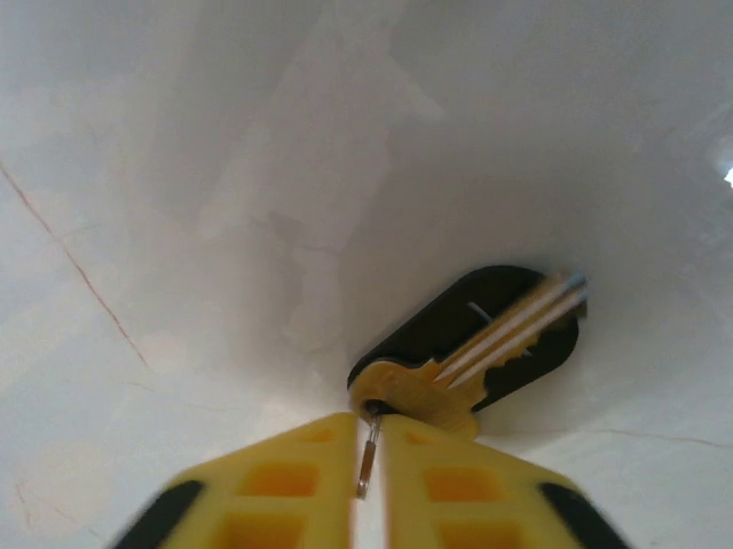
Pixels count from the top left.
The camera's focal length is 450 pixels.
pixel x=373, y=525 depth beyond pixel x=590, y=326 = 0.049 m
depth at pixel x=333, y=432 = 0.081 m
the keys at x=479, y=336 distance to camera = 0.075 m
pixel x=199, y=149 camera depth = 0.076 m
